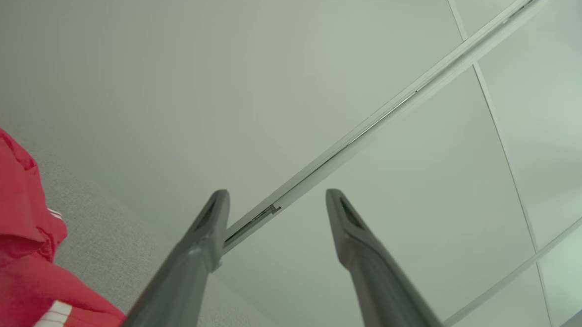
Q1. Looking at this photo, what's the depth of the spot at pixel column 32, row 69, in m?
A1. 0.536 m

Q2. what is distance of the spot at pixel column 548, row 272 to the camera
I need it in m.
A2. 1.103 m

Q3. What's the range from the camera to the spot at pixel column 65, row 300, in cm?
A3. 14.7 cm

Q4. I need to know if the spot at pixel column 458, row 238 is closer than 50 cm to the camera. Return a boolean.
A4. False

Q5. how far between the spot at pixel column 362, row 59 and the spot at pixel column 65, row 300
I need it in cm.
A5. 75.2 cm

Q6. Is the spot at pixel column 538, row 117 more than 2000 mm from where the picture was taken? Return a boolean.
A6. False

